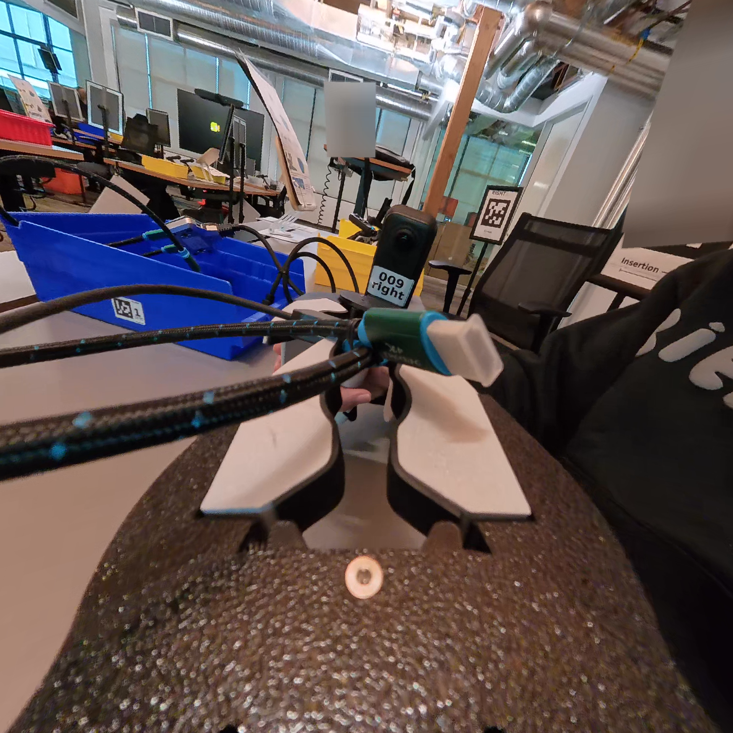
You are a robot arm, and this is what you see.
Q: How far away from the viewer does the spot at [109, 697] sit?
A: about 1.5 in
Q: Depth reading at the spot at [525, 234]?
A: about 58.0 in
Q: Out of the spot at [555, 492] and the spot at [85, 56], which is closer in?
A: the spot at [555, 492]
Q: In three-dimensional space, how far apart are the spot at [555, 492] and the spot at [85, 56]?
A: about 331.2 in
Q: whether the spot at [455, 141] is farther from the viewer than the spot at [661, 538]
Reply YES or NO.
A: YES
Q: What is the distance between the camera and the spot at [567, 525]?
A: about 2.4 in
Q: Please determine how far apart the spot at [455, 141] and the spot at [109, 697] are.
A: about 170.3 in
